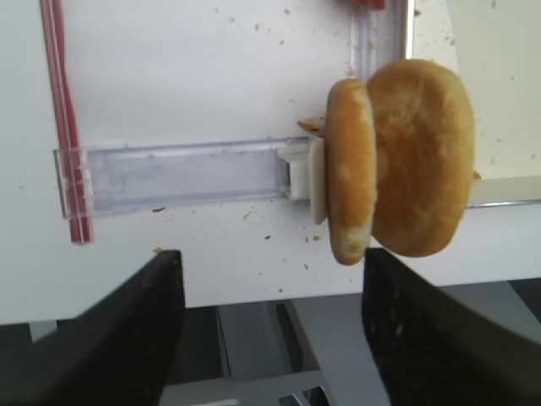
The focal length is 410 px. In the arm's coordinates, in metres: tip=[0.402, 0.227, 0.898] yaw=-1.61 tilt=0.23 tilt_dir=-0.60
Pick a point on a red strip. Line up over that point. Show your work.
Red strip: pixel (76, 194)
Going straight down, the gripper lands at: (244, 191)
Error right in the image ≈ -0.095 m
Error up in the image ≈ 0.001 m
Image right, in the arm's axes = (cos(yaw), sin(yaw)) = (cos(-1.61), sin(-1.61)) = (-0.039, -0.999)
Image up, in the arm's axes = (-sin(yaw), cos(yaw)) = (0.999, -0.039)
Move = error right × image right + error up × image up = -0.095 × (-0.039, -0.999) + 0.001 × (0.999, -0.039) = (0.005, 0.095) m
Goal = tip + move = (0.402, 0.227) + (0.005, 0.095) = (0.407, 0.322) m
Distance to move = √(0.005² + 0.095²) = 0.095 m
Already lined up (within 0.02 m)? 0.095 ≥ 0.02, so no
